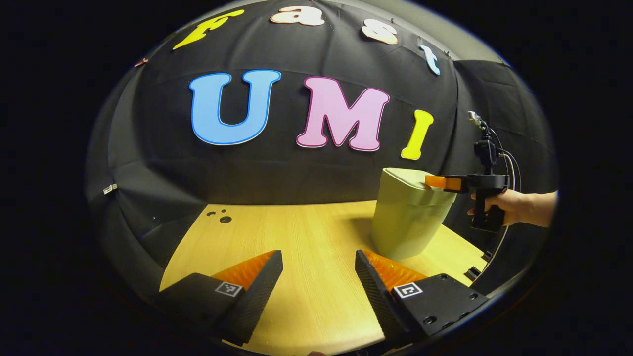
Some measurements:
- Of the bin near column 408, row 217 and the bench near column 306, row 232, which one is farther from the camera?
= bench
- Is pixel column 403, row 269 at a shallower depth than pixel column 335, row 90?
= yes
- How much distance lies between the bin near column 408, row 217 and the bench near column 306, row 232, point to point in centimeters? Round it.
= 35
